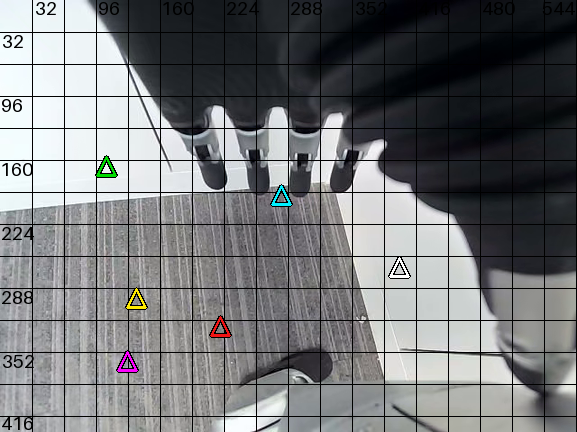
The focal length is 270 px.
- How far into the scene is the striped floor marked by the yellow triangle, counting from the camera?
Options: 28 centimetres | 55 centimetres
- 55 centimetres
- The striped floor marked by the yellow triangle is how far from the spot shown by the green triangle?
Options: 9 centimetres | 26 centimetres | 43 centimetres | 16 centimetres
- 26 centimetres
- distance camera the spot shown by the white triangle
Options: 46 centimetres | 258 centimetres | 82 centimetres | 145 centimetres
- 46 centimetres
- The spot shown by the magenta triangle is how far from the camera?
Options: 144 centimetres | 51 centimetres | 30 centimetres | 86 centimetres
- 51 centimetres
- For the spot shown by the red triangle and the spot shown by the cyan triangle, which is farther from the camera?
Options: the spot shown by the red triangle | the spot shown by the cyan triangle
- the spot shown by the cyan triangle
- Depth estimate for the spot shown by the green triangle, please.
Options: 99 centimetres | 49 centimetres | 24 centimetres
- 49 centimetres
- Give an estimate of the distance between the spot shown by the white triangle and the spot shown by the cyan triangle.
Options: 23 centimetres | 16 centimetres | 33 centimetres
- 33 centimetres
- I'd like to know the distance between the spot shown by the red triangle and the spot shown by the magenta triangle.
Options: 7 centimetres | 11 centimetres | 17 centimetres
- 17 centimetres
